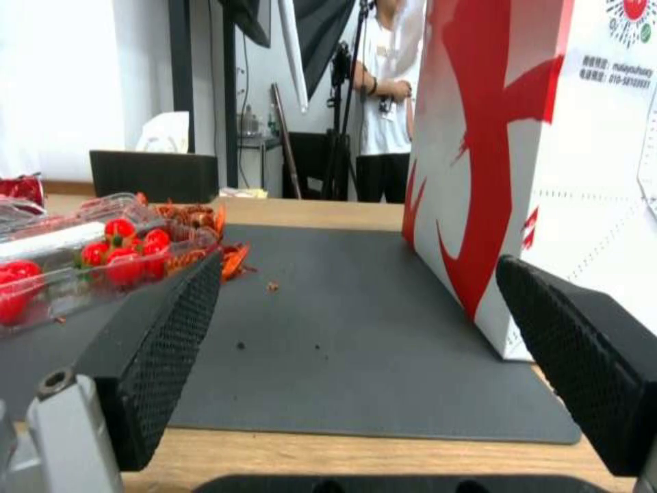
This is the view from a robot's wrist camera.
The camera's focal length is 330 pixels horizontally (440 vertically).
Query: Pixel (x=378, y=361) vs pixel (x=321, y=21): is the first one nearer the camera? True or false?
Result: true
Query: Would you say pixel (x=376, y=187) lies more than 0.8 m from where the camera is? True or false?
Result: true
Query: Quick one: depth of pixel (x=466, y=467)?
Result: ~0.171 m
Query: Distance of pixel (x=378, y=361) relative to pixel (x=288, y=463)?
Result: ~0.097 m
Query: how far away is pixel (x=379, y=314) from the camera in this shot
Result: ~0.308 m
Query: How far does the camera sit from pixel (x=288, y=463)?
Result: ~0.170 m
